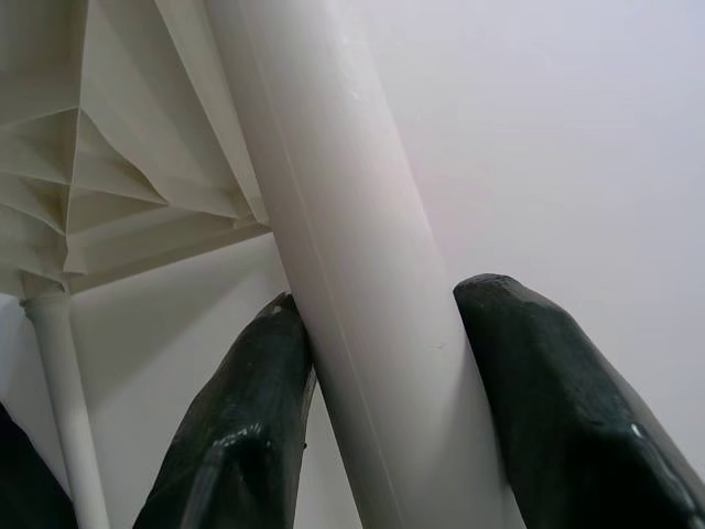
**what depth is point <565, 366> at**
Maybe 6.1cm.

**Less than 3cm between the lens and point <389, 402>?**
no

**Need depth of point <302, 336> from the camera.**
7.7cm.

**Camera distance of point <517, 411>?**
6.5cm.

